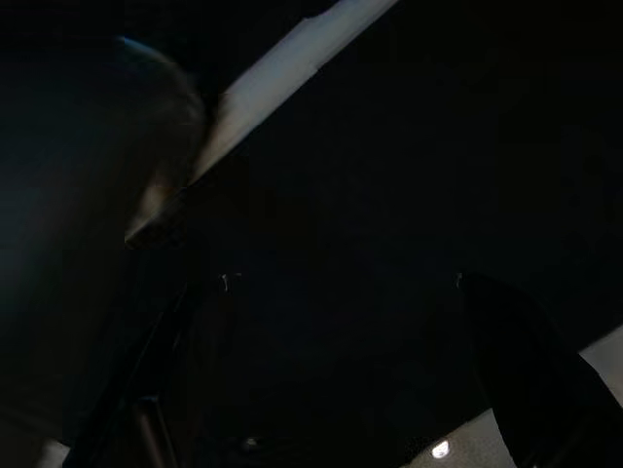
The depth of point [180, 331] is 8.2 cm.
